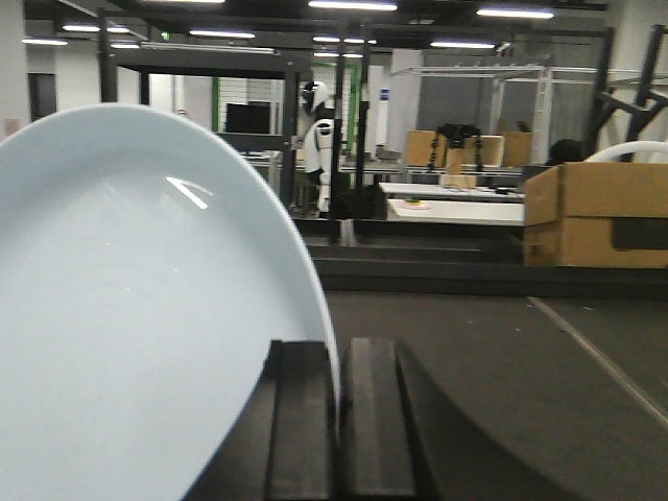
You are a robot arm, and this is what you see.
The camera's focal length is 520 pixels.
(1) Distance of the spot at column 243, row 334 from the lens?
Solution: About 6.6 inches.
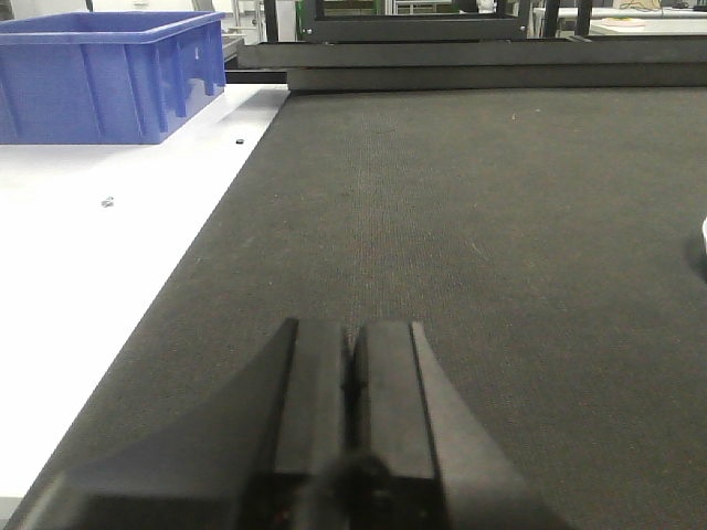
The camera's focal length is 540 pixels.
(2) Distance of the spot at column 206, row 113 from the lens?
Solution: About 40.1 inches.
